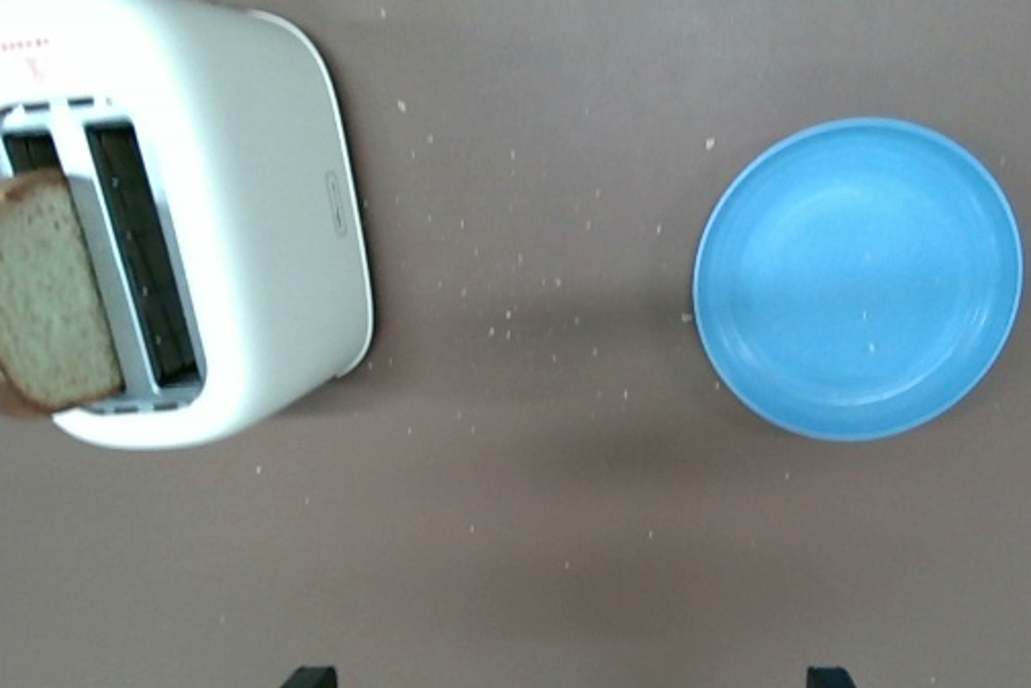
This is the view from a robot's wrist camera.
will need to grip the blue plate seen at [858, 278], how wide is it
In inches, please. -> It's about 7.8 in across.
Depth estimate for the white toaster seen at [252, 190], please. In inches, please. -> I'd estimate 15.4 in.
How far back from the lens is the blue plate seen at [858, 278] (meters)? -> I'd say 0.501 m.
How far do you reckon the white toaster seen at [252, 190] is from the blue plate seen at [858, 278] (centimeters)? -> Around 35.2 cm.
